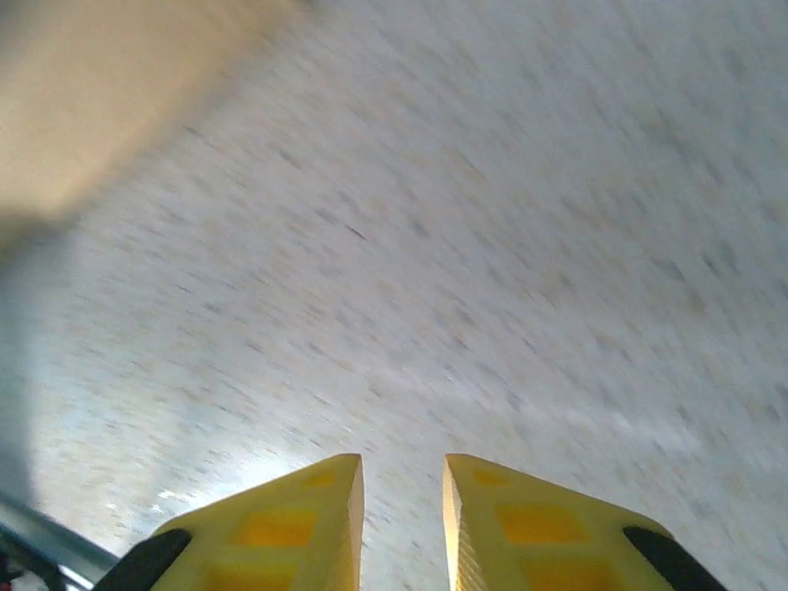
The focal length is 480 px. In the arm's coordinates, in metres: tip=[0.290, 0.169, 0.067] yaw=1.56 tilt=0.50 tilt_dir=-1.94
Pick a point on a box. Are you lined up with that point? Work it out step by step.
Box: at (111, 86)
Going straight down, the gripper lands at: (491, 367)
Gap right in the image ≈ -0.151 m
Gap up in the image ≈ 0.087 m
Image right, in the arm's axes = (cos(yaw), sin(yaw)) = (cos(1.56), sin(1.56)) = (0.011, 1.000)
Image up, in the arm's axes = (-sin(yaw), cos(yaw)) = (-1.000, 0.011)
Move = gap right × image right + gap up × image up = -0.151 × (0.011, 1.000) + 0.087 × (-1.000, 0.011) = (-0.089, -0.150) m
New position = tip + move = (0.290, 0.169) + (-0.089, -0.150) = (0.201, 0.019) m
Length of the move = √((-0.089)² + (-0.150)²) = 0.174 m
Lined up (within 0.02 m)? 0.174 ≥ 0.02, so no
